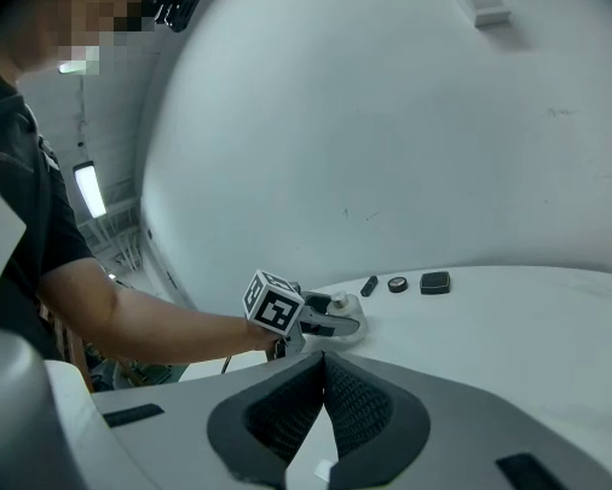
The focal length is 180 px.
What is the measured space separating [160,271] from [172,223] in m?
2.266

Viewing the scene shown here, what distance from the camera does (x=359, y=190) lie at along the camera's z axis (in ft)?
1.546

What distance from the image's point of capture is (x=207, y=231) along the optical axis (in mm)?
1093

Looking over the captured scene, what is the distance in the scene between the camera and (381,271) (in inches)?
20.57

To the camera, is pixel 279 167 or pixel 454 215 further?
pixel 279 167

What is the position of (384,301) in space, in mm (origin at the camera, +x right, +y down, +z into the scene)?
(187, 136, 400)

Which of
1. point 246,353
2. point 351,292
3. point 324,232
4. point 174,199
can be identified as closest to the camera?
point 246,353

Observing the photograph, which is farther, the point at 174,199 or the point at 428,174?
the point at 174,199

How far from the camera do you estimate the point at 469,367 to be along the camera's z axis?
6.25 inches

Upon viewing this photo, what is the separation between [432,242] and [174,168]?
1.477m

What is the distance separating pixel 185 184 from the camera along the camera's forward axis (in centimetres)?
105.8

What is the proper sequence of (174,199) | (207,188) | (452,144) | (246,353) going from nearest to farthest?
(452,144) → (246,353) → (207,188) → (174,199)

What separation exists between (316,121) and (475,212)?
1.529 ft

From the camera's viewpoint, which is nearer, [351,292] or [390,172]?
[390,172]

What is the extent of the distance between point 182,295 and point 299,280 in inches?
117.71

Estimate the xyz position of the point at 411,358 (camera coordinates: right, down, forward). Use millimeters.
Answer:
(165, 178, 226)

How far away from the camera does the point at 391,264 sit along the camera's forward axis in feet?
1.624

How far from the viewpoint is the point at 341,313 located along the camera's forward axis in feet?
1.049

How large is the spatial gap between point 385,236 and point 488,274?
0.279 metres

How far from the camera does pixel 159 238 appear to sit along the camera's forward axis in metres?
2.120

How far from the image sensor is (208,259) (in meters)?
1.257

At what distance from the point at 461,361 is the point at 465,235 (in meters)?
0.303

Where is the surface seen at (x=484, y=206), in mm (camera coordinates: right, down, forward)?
(392, -99, 297)
